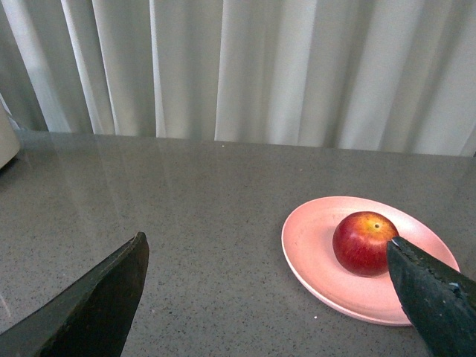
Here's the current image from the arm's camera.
Q1. On which side of the apple, right or left as the camera sees it, should a brace go so it doesn't tip when the gripper pulls it sideways?
A1. left

Q2. Swinging the camera left or right would put the apple farther from the centre of view. Which is it?
A2. left

